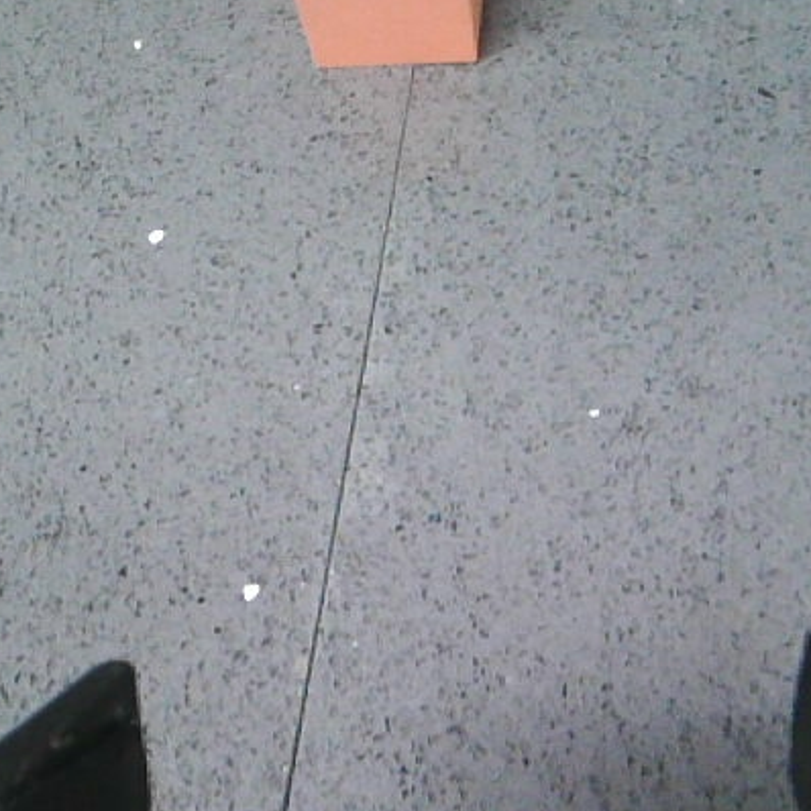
Operator: Work out how the tool tip must move in its own frame to touch the orange cube.
Robot: Left 35 millimeters / up 86 millimeters / forward 283 millimeters
